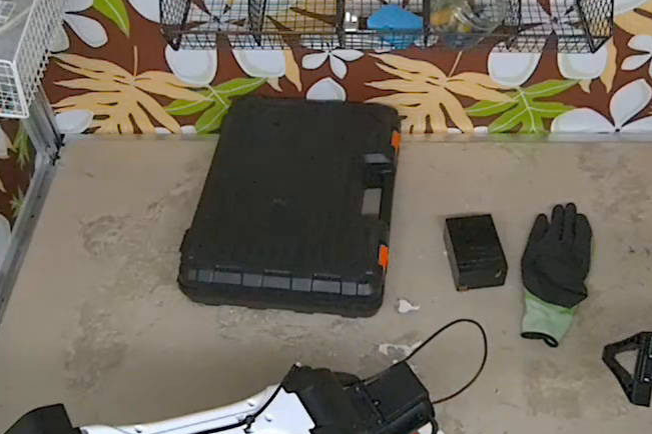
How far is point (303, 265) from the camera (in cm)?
98.7
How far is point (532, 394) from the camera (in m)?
0.95
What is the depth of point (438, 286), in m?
1.05
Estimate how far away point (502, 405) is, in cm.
93.4
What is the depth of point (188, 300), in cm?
101.8
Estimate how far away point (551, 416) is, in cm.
92.7
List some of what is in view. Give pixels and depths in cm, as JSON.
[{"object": "black green work glove", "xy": [556, 261], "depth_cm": 105.9}, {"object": "small black battery box", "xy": [478, 262], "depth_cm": 101.3}]
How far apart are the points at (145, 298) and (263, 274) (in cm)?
19.3
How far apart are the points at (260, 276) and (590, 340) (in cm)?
45.3
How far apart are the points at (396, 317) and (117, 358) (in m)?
0.38
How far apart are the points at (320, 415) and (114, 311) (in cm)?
53.9
